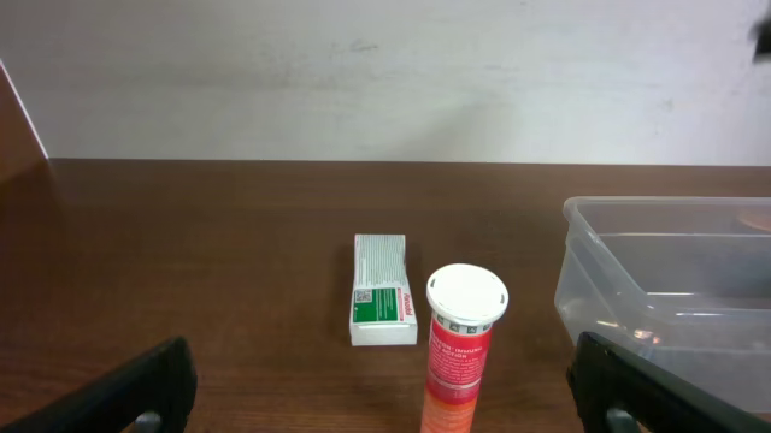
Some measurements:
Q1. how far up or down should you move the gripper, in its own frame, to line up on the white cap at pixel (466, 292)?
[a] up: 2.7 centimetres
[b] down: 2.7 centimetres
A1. b

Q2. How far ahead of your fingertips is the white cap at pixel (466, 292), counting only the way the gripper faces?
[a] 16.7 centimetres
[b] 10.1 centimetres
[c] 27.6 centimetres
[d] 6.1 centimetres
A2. d

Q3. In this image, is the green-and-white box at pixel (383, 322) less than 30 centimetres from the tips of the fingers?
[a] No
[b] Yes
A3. b

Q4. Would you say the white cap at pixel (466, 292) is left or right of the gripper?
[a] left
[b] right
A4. b

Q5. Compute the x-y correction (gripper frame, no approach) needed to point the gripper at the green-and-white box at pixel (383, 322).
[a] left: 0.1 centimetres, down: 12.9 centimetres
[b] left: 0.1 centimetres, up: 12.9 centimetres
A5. a

